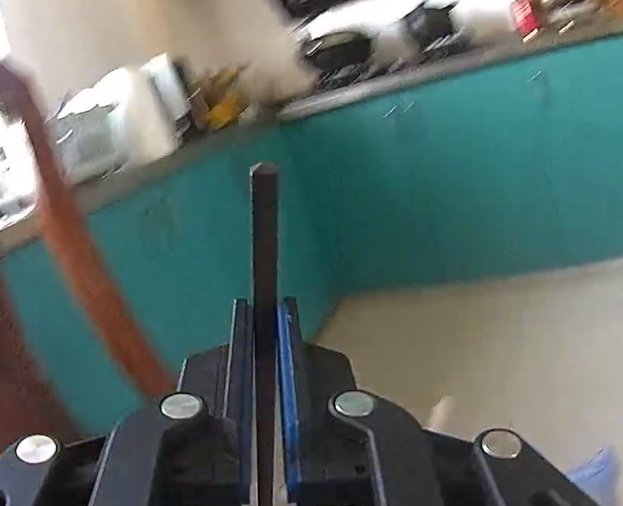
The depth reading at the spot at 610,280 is 1.32m.
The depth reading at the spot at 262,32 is 1.94m.
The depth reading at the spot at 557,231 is 1.39m.
